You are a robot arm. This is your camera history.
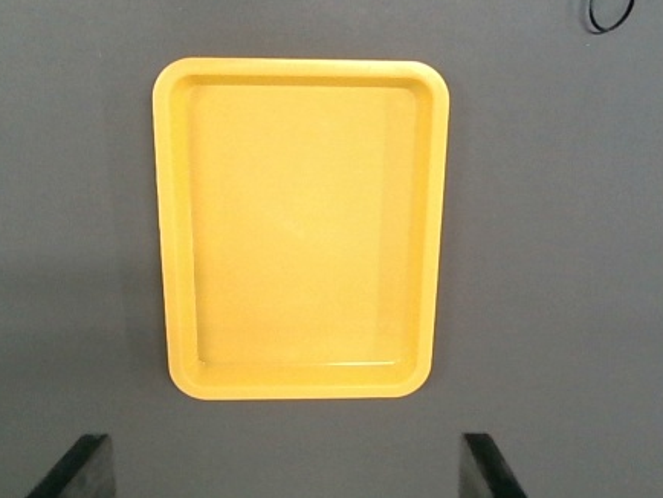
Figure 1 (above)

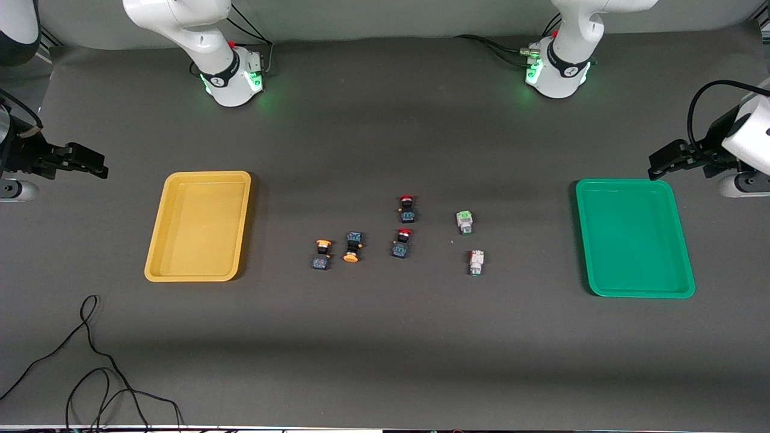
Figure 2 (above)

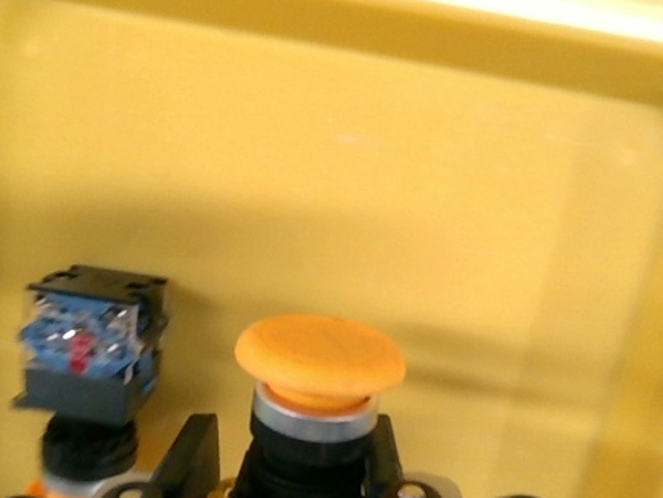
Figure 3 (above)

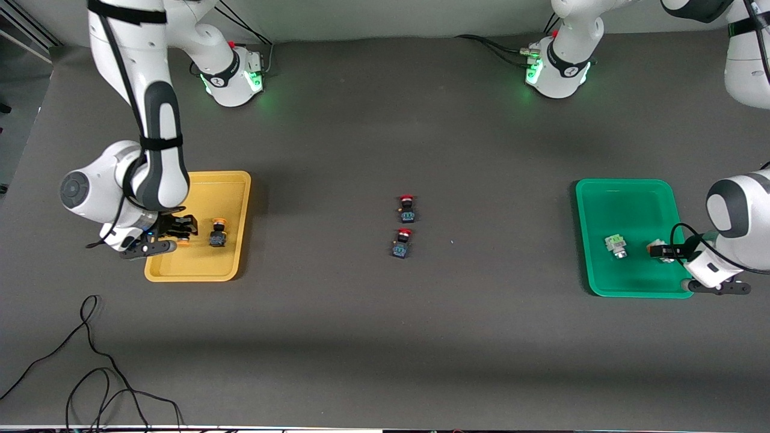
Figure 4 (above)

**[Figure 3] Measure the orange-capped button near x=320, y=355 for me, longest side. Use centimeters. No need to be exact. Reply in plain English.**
Maybe 4 centimeters.

